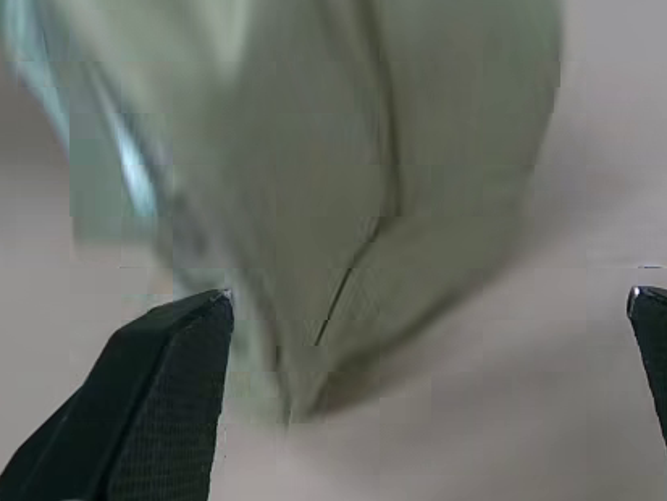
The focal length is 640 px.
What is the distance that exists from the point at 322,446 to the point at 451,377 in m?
0.05

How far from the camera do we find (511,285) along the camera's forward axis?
8.71 inches

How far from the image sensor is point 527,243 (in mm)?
229

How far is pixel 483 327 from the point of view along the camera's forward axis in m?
0.21

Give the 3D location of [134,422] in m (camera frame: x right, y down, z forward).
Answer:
(-0.020, 0.017, 0.066)

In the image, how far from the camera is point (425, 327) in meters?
0.22

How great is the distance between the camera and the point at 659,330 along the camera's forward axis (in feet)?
0.30

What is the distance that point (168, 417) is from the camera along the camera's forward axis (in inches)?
2.93

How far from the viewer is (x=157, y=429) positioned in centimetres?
7.1

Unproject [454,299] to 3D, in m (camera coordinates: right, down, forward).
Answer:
(0.042, 0.017, 0.220)

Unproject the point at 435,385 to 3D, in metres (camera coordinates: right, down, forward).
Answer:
(0.033, 0.043, 0.204)

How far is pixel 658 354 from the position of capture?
0.09m

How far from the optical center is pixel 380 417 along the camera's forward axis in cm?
20.0
